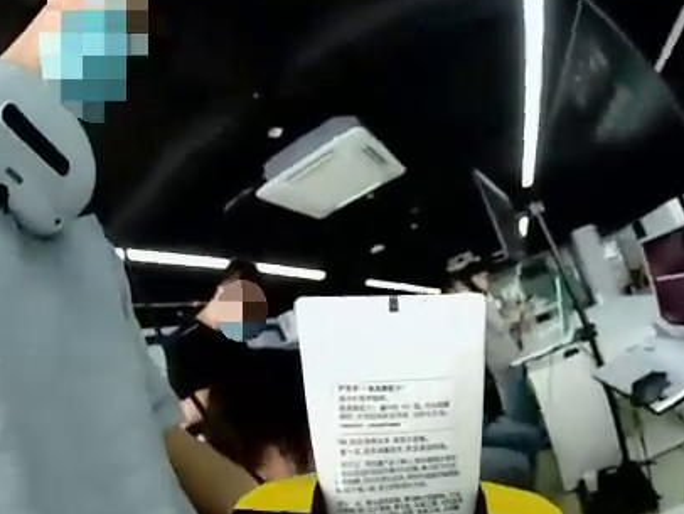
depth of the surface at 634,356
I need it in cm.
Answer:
Roughly 57.9 cm.
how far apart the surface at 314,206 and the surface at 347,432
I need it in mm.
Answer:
Roughly 3032 mm.
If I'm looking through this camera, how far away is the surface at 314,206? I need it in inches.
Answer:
Roughly 120.9 in.
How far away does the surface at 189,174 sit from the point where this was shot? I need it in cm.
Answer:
Roughly 267.7 cm.
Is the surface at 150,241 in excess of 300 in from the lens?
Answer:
No.
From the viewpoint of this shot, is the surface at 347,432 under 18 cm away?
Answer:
Yes.
